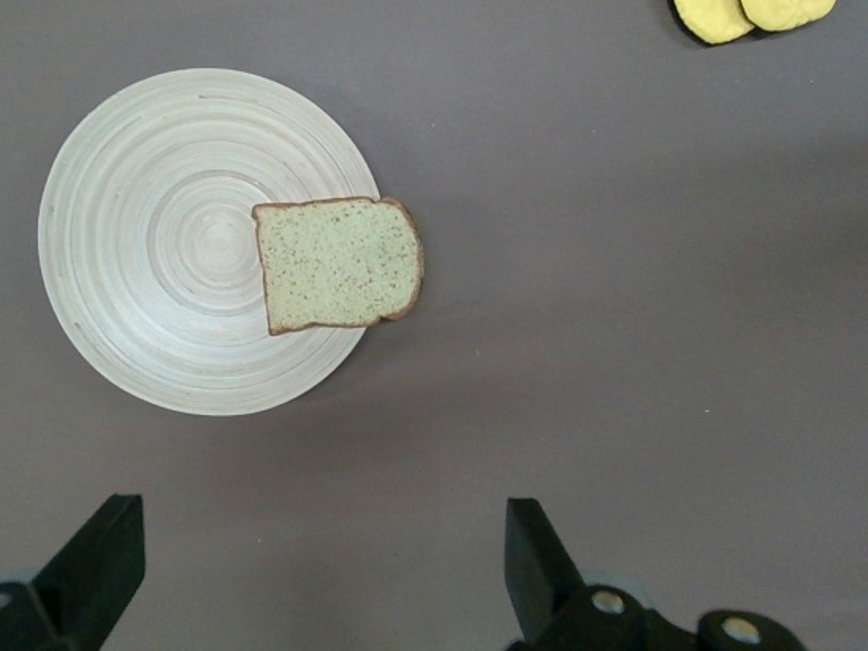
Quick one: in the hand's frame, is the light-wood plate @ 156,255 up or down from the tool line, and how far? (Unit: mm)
48 millimeters up
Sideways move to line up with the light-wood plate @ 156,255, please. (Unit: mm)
180 millimeters to the left
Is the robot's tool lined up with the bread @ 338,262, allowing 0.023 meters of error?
no
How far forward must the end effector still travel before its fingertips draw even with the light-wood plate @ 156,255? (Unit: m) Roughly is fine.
about 0.40 meters
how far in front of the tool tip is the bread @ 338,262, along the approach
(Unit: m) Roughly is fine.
about 0.36 meters
